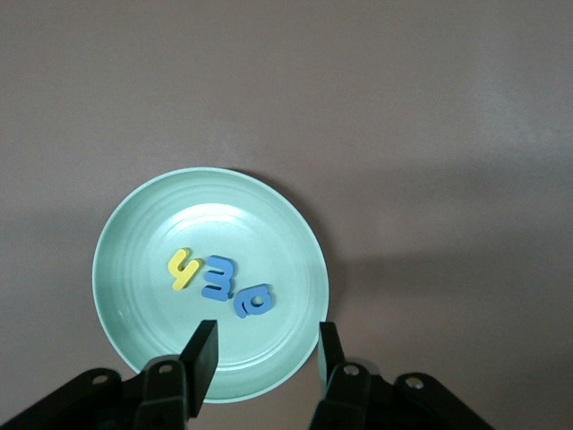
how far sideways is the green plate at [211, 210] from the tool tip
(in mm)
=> Left by 57 mm
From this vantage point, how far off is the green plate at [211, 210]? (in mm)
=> 299 mm
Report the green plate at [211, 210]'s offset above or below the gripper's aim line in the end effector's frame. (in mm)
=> Up by 57 mm
